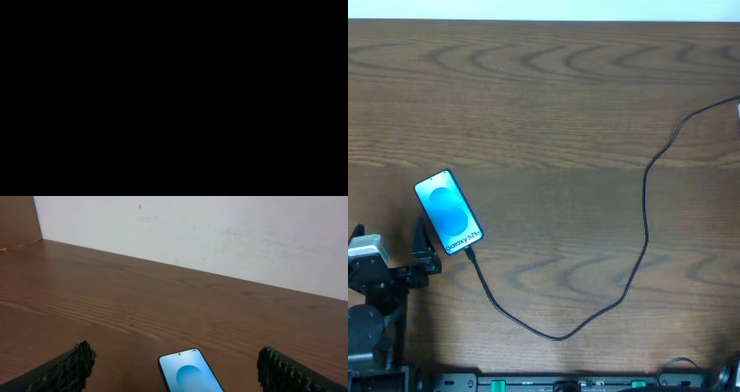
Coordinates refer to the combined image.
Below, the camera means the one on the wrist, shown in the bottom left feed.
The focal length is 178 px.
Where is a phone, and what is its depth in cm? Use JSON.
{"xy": [174, 356], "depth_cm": 28.3}
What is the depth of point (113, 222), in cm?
56.2
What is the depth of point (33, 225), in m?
0.578
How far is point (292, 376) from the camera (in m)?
0.071
